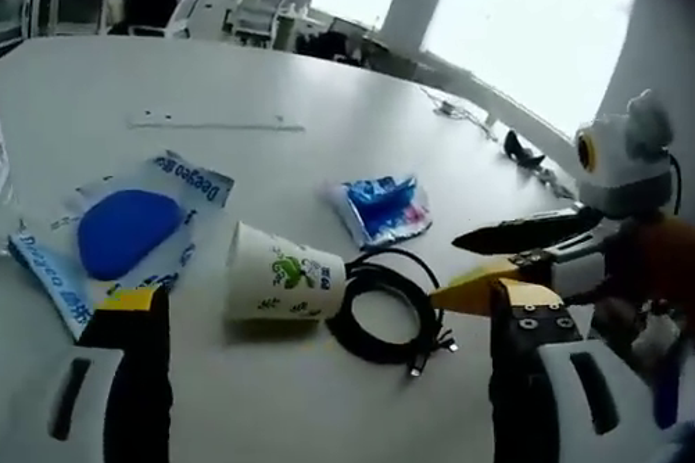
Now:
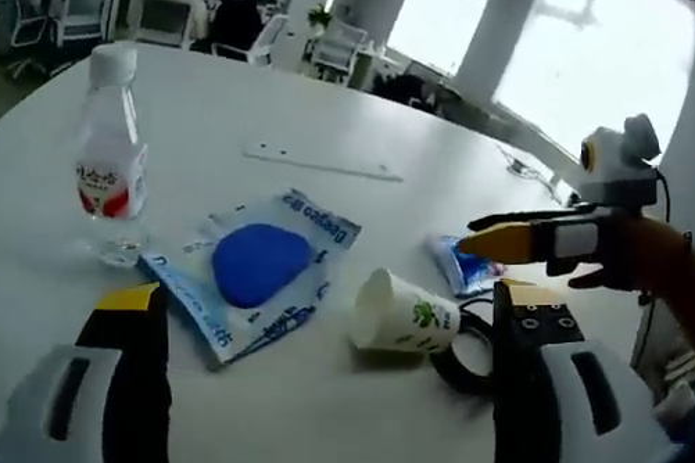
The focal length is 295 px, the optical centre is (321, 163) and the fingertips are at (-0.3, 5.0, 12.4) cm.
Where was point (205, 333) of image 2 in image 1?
[62, 309]
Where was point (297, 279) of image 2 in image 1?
[163, 244]
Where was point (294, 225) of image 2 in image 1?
[164, 187]
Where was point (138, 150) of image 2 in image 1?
out of view
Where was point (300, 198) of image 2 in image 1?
[173, 158]
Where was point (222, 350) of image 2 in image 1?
[79, 326]
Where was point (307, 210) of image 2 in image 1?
[178, 169]
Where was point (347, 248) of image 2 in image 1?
[221, 205]
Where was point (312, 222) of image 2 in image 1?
[184, 181]
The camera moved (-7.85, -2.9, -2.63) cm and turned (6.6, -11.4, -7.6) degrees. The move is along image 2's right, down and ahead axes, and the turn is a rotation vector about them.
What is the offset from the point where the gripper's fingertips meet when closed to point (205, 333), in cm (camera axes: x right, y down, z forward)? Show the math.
In image 1: (62, 309)
Lens distortion: too large to triangulate
Depth ~ 17.0 cm
Right of the camera ~ -8.1 cm
Down from the camera ~ 11.9 cm
Offset = (right, down, depth) - fingertips = (-8.1, 11.9, 17.0) - (-0.3, 5.0, 12.4) = (-7.8, 6.9, 4.6) cm
Between the fingers? no
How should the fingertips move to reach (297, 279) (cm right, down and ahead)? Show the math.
In image 1: (163, 244)
Lens distortion: too large to triangulate
Depth ~ 25.6 cm
Right of the camera ~ -2.2 cm
Down from the camera ~ 10.7 cm
Offset = (right, down, depth) - fingertips = (-2.2, 10.7, 25.6) - (-0.3, 5.0, 12.4) = (-1.9, 5.7, 13.2) cm
Between the fingers? no
